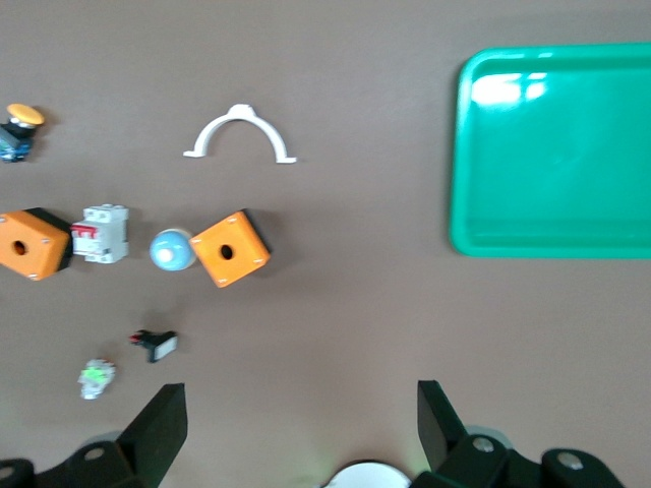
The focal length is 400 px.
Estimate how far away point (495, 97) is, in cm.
50.9
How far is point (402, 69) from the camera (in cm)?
50.9
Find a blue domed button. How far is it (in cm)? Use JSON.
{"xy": [170, 249], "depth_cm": 55.2}
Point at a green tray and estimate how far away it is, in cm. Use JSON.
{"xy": [552, 178], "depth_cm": 52.7}
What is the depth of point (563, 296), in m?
0.567
